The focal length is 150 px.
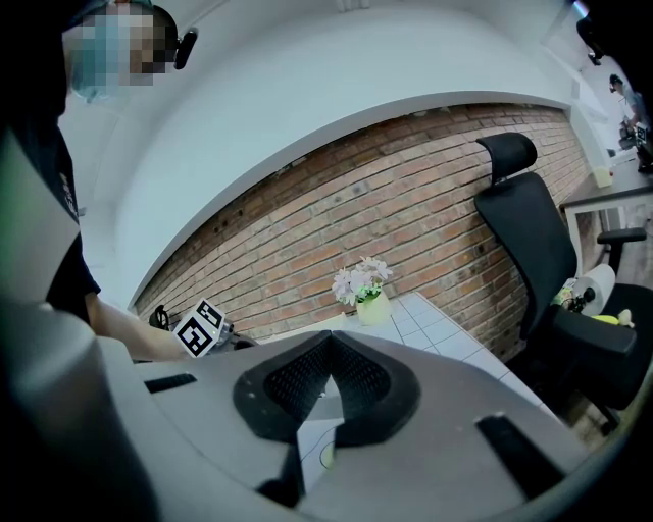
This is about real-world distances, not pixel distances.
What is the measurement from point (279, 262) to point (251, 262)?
0.155 metres

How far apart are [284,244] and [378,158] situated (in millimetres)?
538

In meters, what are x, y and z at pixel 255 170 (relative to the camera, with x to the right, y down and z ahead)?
(-0.293, -0.354, 0.539)

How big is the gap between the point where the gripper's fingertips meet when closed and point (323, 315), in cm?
55.9

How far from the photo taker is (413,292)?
0.543 metres

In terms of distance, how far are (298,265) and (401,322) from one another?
0.445 meters

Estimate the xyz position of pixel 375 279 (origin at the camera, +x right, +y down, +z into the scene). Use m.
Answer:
(0.146, 0.066, 0.458)

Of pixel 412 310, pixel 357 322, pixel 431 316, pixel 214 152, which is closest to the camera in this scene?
pixel 431 316

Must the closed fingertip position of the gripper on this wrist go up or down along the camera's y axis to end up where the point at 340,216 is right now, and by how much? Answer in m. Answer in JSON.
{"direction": "up", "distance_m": 0.219}

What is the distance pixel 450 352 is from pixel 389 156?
2.222ft

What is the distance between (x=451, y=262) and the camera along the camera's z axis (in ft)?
1.682

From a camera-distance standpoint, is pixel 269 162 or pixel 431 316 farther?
pixel 269 162

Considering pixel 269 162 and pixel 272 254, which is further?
pixel 272 254

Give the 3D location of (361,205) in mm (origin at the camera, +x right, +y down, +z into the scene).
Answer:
(131, -208, 579)

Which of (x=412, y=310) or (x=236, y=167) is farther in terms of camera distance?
(x=236, y=167)

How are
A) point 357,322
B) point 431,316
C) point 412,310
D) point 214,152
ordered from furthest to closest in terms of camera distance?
1. point 214,152
2. point 357,322
3. point 412,310
4. point 431,316

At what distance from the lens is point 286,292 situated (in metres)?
0.665

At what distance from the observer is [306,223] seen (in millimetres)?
630

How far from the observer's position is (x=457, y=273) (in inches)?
19.99

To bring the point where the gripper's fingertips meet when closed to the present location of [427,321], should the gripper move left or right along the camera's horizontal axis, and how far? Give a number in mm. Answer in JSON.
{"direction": "right", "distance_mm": 253}

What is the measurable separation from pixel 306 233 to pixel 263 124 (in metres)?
0.509

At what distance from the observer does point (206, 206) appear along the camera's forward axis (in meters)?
0.589

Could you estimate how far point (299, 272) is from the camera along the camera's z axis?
647 millimetres

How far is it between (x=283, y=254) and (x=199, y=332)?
0.487 meters

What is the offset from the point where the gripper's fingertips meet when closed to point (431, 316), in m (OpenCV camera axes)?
(0.272, 0.097, 0.235)

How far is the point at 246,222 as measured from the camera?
2.279ft

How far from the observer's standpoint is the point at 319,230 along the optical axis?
61.9 cm
